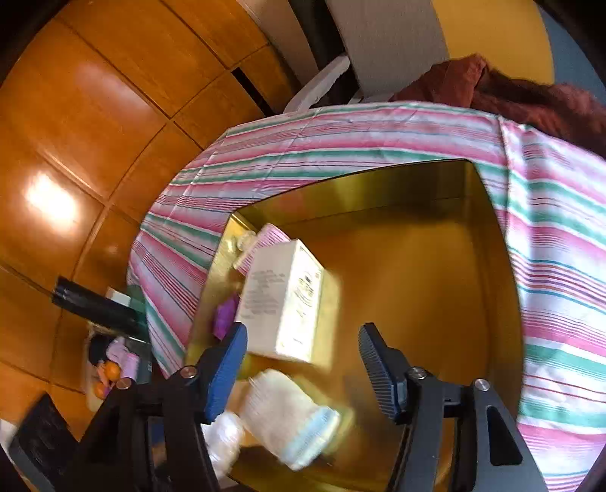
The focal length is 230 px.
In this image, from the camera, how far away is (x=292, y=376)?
7.86 inches

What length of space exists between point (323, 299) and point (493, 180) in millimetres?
226

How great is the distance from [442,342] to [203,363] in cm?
16.5

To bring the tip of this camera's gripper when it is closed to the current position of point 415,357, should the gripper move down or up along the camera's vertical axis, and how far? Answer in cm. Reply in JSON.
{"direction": "down", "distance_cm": 3.5}

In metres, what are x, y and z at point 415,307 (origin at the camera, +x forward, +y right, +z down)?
(0.174, 0.093, 0.035)

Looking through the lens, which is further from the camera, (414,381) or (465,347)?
(465,347)

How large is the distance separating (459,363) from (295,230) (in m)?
0.222

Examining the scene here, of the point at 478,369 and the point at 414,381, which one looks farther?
the point at 478,369

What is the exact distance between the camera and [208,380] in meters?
0.072

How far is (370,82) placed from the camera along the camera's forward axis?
64.6cm

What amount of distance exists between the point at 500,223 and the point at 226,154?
0.591m

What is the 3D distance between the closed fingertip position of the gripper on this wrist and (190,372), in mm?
71

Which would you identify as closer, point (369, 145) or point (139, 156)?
point (369, 145)

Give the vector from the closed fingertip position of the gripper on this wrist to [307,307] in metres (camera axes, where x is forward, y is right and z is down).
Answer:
(0.070, 0.004, 0.000)

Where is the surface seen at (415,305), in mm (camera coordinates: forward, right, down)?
(175, 94, 33)

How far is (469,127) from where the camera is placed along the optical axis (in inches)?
8.36

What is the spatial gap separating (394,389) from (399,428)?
115 millimetres

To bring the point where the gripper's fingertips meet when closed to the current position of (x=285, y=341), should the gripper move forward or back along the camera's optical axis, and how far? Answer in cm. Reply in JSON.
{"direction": "forward", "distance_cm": 3.9}

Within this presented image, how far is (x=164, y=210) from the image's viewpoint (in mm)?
594

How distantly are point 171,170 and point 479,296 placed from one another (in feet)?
3.078

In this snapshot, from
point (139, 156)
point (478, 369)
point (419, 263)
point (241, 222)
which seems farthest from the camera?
point (139, 156)

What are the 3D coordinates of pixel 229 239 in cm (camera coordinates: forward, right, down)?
(27.2, -8.7, -3.2)

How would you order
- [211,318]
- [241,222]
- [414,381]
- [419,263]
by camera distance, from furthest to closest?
[241,222] > [211,318] > [419,263] > [414,381]

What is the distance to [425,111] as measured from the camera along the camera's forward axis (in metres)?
0.262

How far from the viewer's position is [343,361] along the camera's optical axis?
185mm

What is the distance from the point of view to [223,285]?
258 mm

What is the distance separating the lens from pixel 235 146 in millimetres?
529
